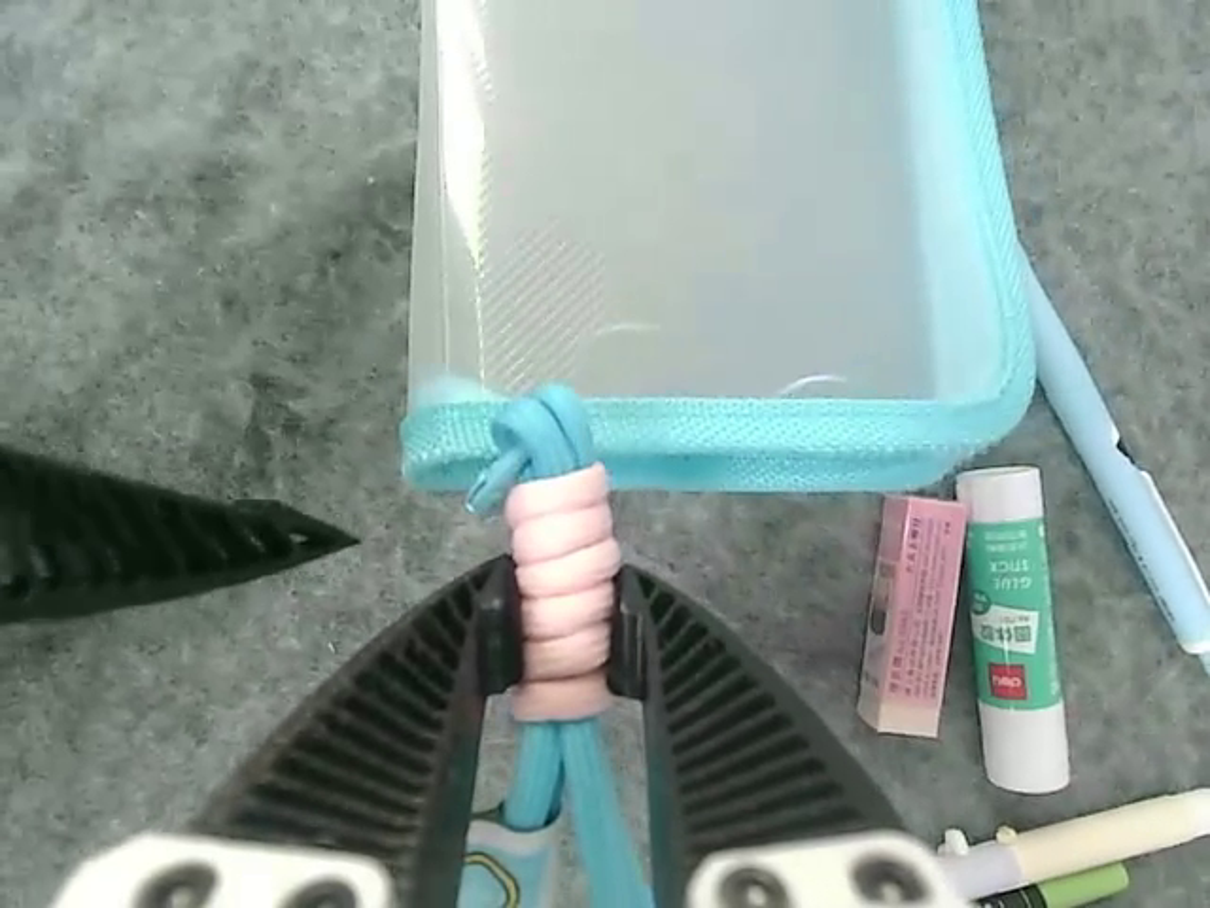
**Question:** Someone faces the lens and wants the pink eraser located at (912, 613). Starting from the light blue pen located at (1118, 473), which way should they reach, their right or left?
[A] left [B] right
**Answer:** B

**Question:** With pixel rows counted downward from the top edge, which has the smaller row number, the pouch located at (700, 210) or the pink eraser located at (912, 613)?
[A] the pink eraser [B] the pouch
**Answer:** B

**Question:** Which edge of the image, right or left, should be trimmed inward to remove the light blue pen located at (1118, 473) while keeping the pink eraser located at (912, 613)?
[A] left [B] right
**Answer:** B

